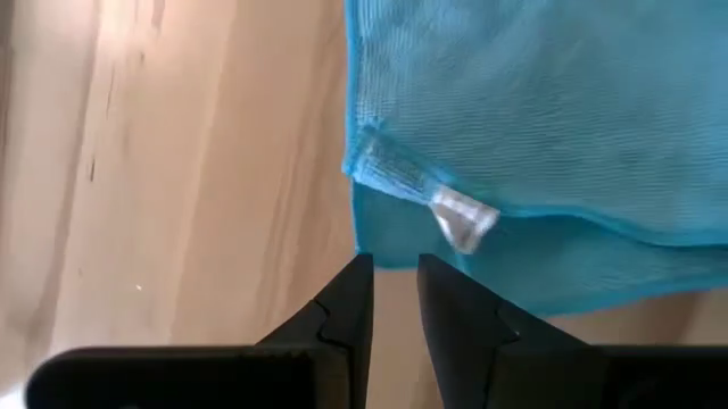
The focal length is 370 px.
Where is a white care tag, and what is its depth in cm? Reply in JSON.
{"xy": [466, 217], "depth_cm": 12.9}
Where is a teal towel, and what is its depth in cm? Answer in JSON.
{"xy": [539, 103], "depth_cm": 13.3}
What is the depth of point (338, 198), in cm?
17.0
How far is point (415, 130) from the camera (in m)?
0.140
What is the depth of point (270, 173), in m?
0.180
